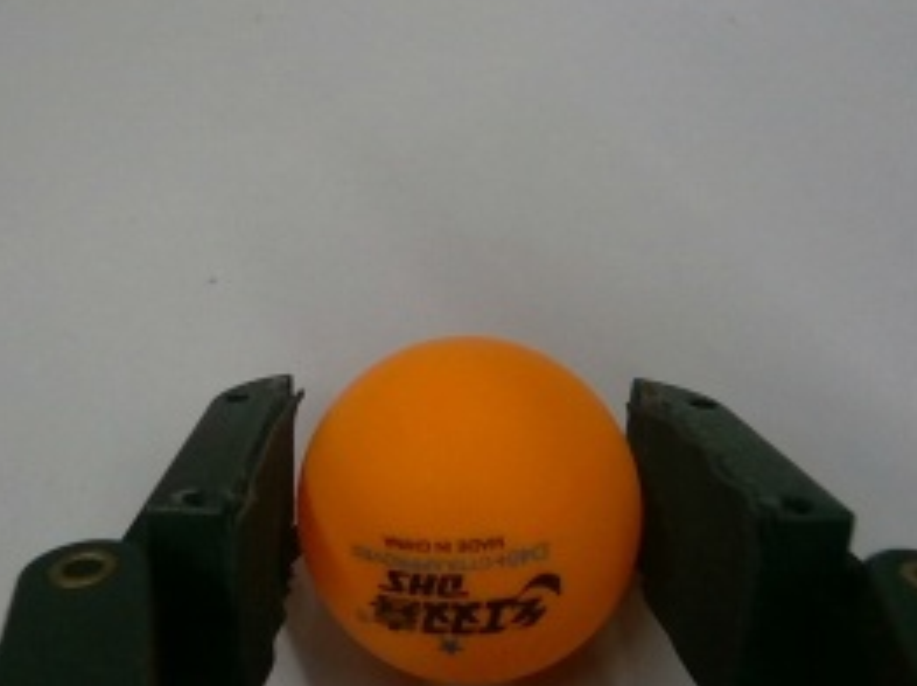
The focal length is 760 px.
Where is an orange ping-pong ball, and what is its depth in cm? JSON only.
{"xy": [467, 502], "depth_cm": 6.3}
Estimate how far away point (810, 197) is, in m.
0.138
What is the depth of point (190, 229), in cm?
14.0
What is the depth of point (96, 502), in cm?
11.3
